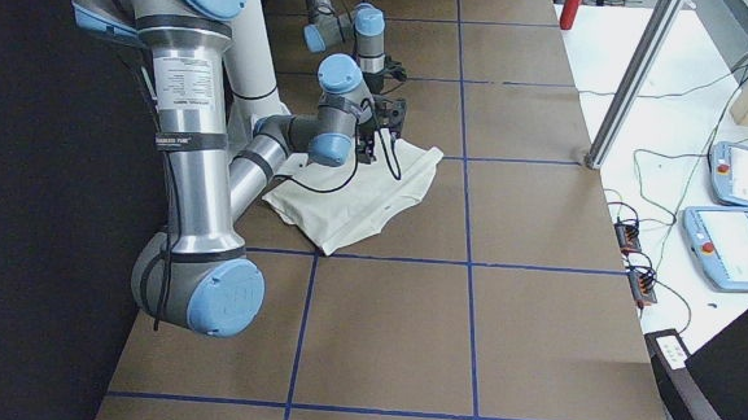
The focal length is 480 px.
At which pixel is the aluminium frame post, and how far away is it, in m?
(666, 8), 1.046 m
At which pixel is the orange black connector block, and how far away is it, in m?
(628, 235), 1.374 m
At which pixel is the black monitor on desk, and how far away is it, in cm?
(746, 371), 86.8 cm
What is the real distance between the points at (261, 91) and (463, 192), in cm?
61.8
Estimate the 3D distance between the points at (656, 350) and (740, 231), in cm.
58.3
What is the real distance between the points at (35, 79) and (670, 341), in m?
1.42
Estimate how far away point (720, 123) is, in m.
1.70
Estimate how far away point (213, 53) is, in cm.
61.4
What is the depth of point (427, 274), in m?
1.22
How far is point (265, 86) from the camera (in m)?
1.26
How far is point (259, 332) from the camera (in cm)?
111.6
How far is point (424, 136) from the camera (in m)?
1.51
